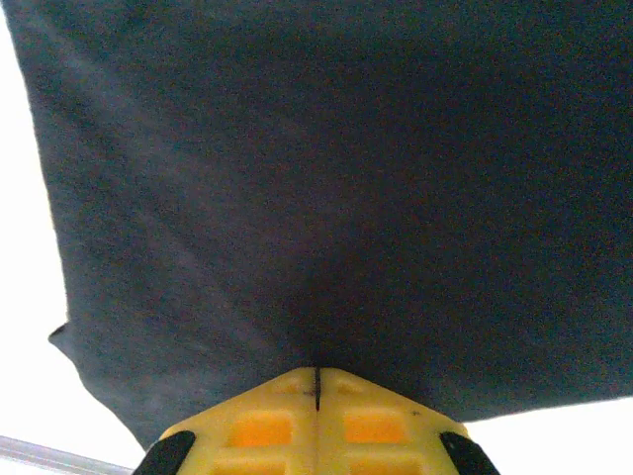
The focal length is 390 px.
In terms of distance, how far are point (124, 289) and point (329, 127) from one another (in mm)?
61

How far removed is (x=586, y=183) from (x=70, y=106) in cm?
9.5

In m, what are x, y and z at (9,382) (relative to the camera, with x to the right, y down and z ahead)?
(-0.095, 0.043, 0.119)

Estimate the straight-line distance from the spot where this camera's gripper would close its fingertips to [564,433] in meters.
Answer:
0.062

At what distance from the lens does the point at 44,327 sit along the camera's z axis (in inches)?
4.14

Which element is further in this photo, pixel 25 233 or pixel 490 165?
pixel 25 233

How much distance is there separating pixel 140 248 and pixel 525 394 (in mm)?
95

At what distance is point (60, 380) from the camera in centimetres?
11.5

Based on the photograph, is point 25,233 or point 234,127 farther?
point 25,233

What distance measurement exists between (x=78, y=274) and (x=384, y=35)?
0.274 ft

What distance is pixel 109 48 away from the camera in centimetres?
6.8

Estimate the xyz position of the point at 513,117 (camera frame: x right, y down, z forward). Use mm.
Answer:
(32, -20, 63)

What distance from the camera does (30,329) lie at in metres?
0.106

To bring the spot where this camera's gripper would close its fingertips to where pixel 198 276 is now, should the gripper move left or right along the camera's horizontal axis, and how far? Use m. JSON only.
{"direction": "left", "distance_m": 0.027}

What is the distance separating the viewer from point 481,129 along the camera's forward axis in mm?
65

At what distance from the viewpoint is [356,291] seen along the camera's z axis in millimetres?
83

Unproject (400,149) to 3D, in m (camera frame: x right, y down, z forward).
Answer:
(0.015, -0.016, 0.068)

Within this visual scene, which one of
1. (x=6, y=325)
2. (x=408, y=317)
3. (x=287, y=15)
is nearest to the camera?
(x=287, y=15)

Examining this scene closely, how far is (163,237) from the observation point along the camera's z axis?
85mm

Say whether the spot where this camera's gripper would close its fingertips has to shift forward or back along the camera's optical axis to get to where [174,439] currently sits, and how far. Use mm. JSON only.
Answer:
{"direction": "back", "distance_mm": 32}

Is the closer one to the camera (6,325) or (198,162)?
(198,162)

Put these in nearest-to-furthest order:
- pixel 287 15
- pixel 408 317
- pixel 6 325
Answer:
1. pixel 287 15
2. pixel 408 317
3. pixel 6 325

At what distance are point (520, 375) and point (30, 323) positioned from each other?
0.126m

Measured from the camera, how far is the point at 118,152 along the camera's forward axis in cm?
7.6

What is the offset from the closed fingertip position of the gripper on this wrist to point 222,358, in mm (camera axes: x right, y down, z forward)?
(-25, -6, 5)

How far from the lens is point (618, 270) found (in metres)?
0.073

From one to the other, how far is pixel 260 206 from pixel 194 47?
0.099ft
